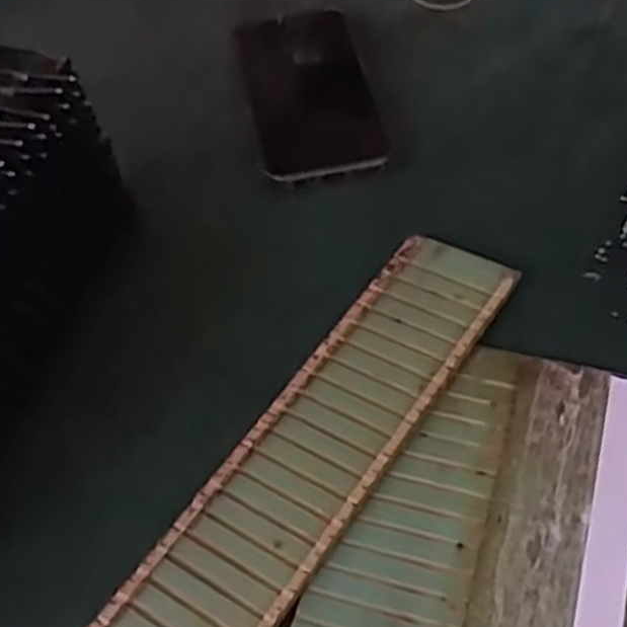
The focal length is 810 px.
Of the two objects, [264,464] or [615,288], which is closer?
[264,464]

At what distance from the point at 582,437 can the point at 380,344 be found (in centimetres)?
10.5

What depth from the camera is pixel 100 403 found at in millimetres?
383

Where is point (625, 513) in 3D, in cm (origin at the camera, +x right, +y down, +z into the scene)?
(13.1, 8.4, 33.3)

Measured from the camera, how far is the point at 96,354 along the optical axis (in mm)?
390

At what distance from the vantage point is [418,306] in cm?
41.0

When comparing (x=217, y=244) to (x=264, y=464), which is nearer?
(x=264, y=464)

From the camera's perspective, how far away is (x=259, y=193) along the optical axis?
469mm

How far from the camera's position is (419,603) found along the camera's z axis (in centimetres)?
31.8

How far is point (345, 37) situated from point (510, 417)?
0.312 metres

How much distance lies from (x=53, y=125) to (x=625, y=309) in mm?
285

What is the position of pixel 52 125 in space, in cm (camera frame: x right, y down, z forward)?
(-11.3, -8.1, 36.5)

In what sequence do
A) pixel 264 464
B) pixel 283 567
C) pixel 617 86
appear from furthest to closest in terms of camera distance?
pixel 617 86, pixel 264 464, pixel 283 567

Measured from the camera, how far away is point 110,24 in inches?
23.58

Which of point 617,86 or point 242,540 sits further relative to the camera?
point 617,86

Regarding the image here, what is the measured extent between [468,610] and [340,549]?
0.057 meters

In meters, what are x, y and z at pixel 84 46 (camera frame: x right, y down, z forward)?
(-0.157, -0.182, 0.582)

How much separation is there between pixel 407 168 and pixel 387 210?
0.124 ft

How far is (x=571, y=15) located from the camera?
1.880 feet

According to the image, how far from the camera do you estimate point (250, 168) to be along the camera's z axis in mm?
481

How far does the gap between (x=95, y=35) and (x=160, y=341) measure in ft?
0.960

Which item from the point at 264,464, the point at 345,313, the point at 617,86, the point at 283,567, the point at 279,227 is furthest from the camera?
the point at 617,86

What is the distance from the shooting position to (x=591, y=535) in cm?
32.7
